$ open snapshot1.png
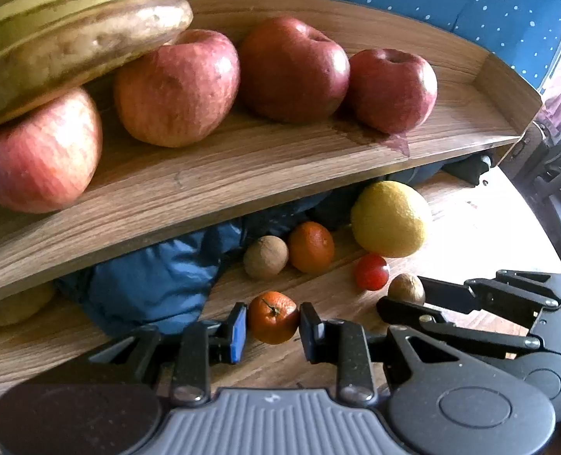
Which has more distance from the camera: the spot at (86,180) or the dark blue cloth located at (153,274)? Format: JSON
{"value": "dark blue cloth located at (153,274)"}

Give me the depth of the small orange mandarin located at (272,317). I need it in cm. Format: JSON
{"value_cm": 13.2}

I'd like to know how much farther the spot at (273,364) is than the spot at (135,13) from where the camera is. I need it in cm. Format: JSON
{"value_cm": 8.7}

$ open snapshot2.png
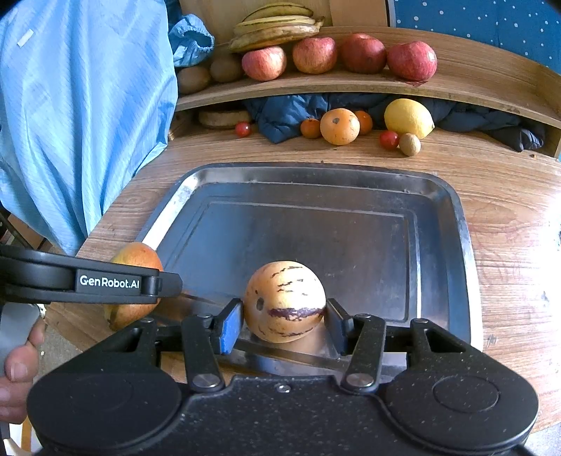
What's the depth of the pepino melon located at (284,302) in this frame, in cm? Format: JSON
{"value_cm": 11.8}

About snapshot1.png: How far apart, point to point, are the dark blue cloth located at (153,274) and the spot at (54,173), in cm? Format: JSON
{"value_cm": 7.0}

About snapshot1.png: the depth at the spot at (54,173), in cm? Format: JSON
{"value_cm": 8.6}

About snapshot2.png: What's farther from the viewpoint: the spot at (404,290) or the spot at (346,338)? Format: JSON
{"value": "spot at (404,290)"}

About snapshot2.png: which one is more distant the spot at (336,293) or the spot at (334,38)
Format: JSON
{"value": "spot at (334,38)"}

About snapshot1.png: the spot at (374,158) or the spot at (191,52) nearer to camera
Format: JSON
{"value": "spot at (191,52)"}

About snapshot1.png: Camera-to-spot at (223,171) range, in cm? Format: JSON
{"value_cm": 14.2}

